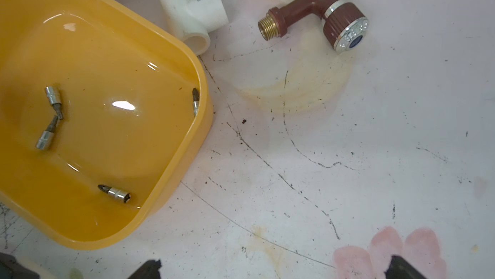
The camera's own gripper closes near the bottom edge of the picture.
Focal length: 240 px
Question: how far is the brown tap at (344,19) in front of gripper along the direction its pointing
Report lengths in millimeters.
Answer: Roughly 181 millimeters.

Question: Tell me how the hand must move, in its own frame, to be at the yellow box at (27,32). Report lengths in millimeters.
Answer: In the end effector's own frame, reaching the yellow box at (27,32) takes a move of 262 millimeters left, 64 millimeters up and 209 millimeters forward.

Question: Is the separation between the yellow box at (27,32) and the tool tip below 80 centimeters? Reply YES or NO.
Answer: YES

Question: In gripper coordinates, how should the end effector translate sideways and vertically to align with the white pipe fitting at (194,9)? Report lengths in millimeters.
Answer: Move the gripper 75 millimeters left and 84 millimeters up.

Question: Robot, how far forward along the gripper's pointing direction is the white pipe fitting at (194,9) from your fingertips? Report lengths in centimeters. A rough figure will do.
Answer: 19 centimeters or so.

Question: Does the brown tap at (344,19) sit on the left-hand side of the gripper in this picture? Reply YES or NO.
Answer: NO

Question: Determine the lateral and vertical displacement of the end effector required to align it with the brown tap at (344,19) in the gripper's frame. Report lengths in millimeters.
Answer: The in-plane displacement from the gripper axis to the brown tap at (344,19) amounts to 66 millimeters right and 76 millimeters up.

